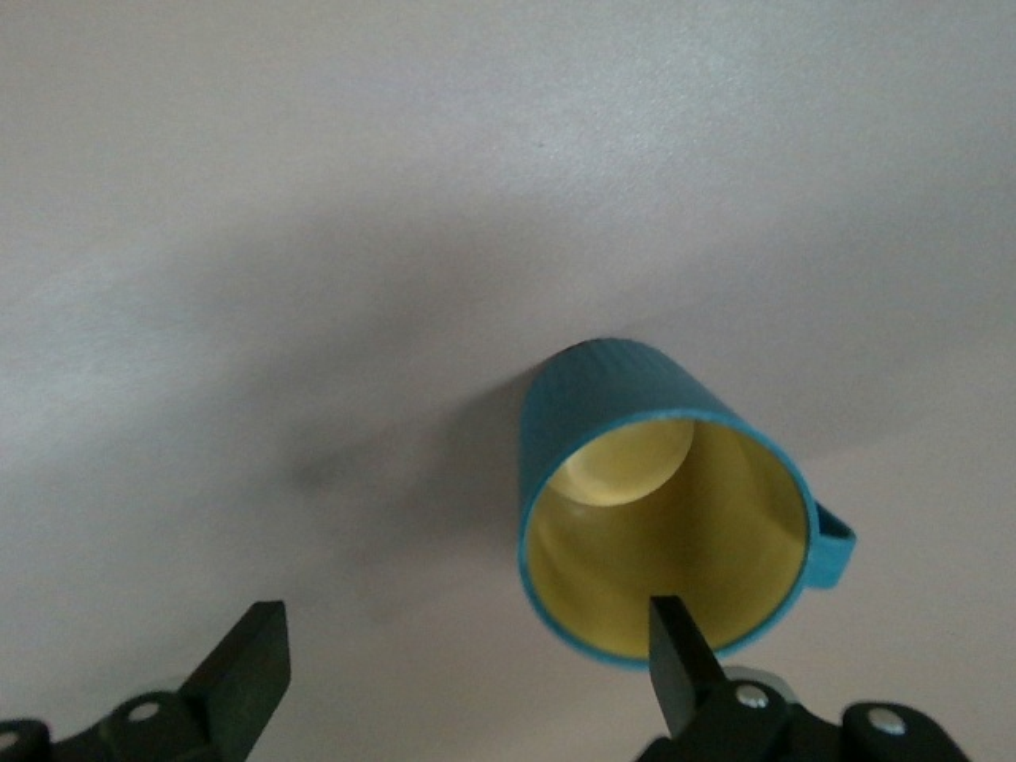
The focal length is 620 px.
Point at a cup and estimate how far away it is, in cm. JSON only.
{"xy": [654, 492], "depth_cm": 26.5}
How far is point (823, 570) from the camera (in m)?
0.18
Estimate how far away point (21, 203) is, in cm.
22.8
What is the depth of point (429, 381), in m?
0.25
